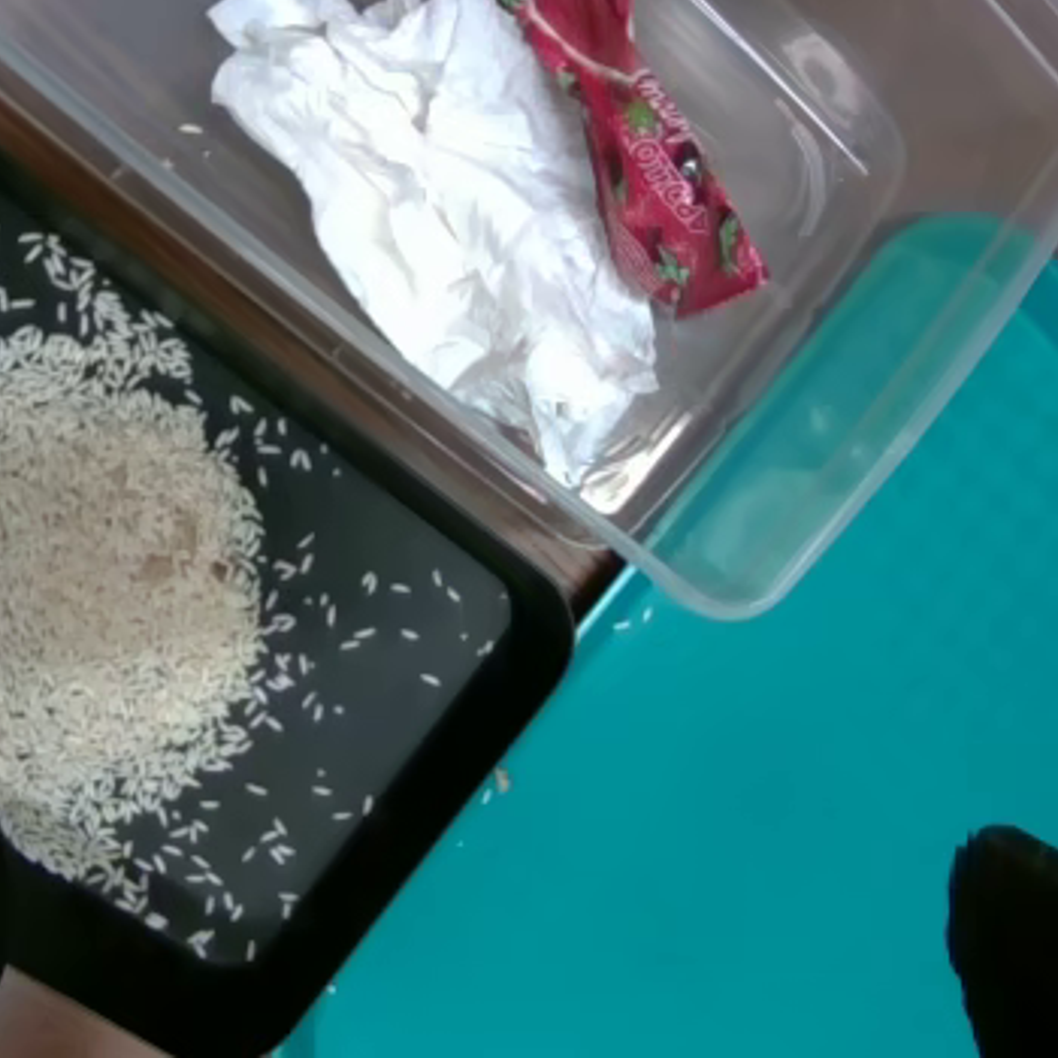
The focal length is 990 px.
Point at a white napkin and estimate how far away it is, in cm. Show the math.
Position in the image: (400, 104)
Edge pixels: (346, 279), (575, 116)
Size in pixels = √((575 - 346)² + (279 - 116)²) = 281 px
True size ≈ 8.7 cm
Distance = focal length × true size / size in pixels = 990 × 8.7 / 281 = 30.7 cm
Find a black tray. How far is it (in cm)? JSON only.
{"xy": [213, 1008], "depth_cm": 33.0}
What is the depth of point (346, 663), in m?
0.333
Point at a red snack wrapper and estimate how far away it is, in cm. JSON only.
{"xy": [687, 258], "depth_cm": 29.1}
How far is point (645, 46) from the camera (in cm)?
33.0
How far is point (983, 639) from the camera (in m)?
0.384
